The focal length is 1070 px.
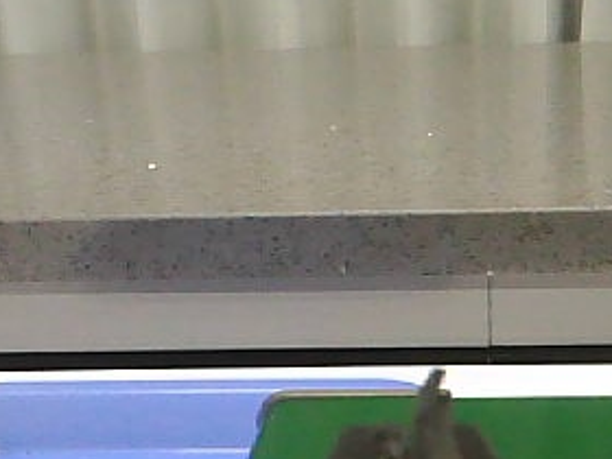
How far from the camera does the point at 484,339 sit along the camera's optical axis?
0.634m

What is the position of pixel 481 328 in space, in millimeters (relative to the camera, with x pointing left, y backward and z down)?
(-105, -631, 59)

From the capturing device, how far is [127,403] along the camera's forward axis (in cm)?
55.3

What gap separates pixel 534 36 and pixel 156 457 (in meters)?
0.776

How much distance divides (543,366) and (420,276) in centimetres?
9.2

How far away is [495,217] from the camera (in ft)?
1.950

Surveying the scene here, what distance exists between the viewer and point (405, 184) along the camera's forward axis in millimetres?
654

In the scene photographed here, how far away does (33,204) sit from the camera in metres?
0.660

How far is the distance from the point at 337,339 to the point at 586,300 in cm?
15.0

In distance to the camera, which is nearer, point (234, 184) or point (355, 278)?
point (355, 278)

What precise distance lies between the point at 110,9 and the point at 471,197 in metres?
0.734

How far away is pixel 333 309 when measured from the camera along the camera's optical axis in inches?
25.09

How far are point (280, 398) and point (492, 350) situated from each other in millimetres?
224

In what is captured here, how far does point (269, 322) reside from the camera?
2.118 ft

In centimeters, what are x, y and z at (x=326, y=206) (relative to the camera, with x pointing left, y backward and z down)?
(-1.2, -62.4, -1.3)

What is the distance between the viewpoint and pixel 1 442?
0.560 metres

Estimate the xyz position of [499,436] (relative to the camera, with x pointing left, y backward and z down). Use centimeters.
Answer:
(-7.6, -41.3, 8.1)

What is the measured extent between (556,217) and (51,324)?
30.7cm

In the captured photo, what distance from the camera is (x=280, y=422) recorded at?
1.414 feet
